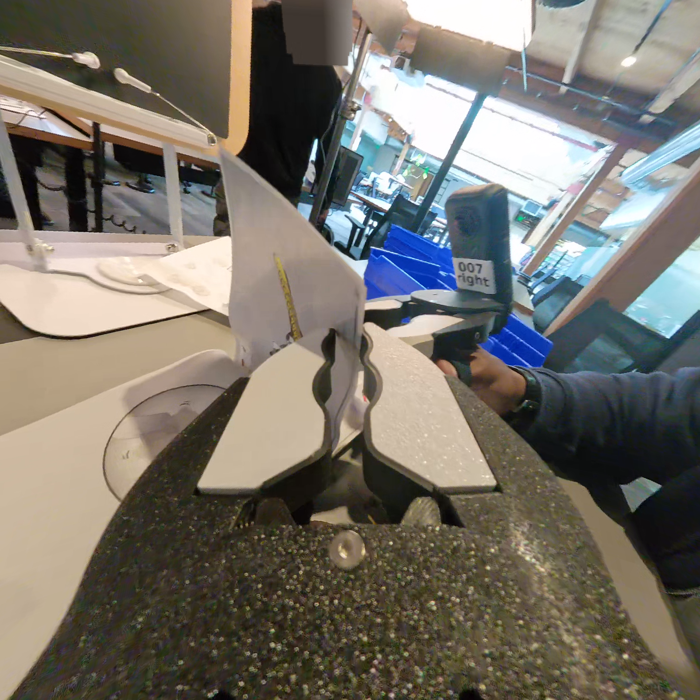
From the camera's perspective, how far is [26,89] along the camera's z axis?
223mm

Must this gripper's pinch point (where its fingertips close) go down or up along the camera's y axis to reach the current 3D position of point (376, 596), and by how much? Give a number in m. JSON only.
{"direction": "down", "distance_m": 0.047}

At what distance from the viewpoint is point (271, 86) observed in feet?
3.486

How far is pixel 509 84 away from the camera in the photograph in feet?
15.720

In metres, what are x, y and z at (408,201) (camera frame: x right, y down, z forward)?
(0.399, -1.012, 2.000)

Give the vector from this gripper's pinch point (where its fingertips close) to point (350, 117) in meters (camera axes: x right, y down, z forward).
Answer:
(0.003, -0.531, 0.540)

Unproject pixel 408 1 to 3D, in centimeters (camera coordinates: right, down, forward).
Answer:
(12.0, -71.3, 60.1)

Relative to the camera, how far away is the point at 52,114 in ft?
4.038

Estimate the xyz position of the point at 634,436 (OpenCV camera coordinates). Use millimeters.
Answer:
(322, 98, 332)

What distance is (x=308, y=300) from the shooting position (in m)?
0.131

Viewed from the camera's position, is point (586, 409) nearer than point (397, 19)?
Yes

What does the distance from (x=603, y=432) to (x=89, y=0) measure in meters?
0.639

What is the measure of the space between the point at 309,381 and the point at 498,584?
6.5 cm

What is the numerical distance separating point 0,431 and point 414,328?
0.842 ft

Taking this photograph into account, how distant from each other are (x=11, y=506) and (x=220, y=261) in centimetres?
34.5

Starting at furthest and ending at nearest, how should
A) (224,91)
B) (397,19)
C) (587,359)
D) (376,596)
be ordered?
(587,359) > (397,19) > (224,91) > (376,596)

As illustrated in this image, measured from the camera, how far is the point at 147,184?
309.3cm

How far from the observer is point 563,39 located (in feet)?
12.765

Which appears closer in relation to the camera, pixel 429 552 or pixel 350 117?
pixel 429 552

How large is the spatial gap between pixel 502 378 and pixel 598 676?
0.257m

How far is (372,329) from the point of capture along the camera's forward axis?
0.120 meters

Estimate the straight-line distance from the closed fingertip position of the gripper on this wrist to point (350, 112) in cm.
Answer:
76.1

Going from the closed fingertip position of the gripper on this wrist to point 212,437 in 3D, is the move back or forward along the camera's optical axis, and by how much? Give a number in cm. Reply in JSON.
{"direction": "back", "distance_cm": 6.9}

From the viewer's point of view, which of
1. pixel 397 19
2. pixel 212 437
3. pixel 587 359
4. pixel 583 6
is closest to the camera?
pixel 212 437

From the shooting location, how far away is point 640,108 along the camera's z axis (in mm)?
4000

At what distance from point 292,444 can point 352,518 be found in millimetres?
178

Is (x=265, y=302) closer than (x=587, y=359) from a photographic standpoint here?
Yes
